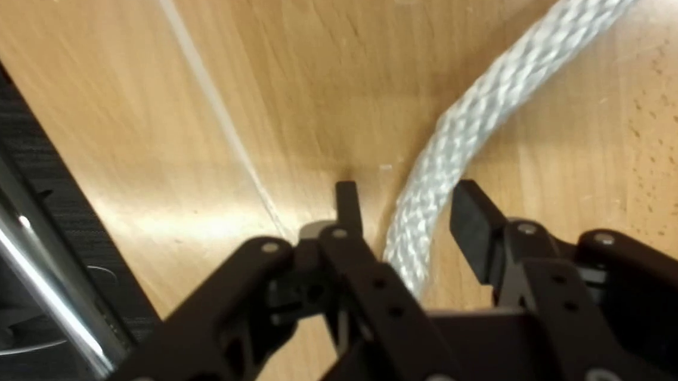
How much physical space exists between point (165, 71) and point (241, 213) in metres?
0.057

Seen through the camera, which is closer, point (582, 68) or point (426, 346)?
point (426, 346)

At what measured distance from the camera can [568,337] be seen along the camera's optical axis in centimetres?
7.5

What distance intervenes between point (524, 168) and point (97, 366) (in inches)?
8.52

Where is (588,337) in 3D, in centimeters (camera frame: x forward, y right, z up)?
(7.5, 4.4, -2.6)

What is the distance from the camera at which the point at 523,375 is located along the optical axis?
7.5 cm

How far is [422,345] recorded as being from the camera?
7.4cm

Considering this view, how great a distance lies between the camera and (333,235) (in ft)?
0.399

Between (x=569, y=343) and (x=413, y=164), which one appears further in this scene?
(x=413, y=164)

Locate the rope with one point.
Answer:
[435, 173]

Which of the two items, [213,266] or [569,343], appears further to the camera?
[213,266]

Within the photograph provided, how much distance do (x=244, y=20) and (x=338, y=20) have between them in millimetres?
30

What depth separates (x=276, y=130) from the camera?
0.156 meters

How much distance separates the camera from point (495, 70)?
0.469ft

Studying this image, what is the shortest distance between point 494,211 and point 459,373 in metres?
0.076

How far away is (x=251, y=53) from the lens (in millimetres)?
145

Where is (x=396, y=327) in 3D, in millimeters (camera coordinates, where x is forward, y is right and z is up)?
(79, 10, -25)

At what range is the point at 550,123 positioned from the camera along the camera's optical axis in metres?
0.162
